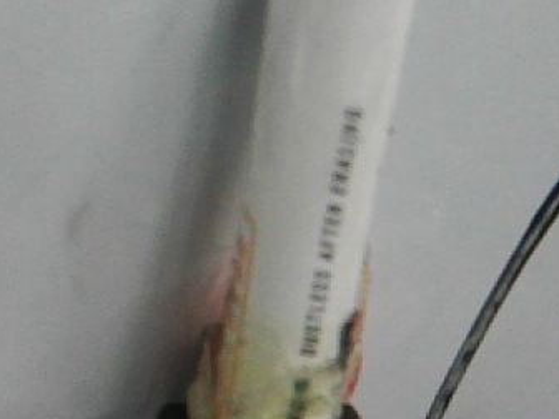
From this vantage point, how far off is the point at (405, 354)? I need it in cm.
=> Approx. 13.3 centimetres.
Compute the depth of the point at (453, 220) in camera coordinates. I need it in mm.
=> Approx. 119 millimetres.
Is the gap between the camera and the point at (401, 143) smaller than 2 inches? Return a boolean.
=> False
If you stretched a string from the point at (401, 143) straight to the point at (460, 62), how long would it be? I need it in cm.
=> Approx. 1.2 centimetres.
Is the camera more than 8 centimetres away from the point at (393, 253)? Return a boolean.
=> True
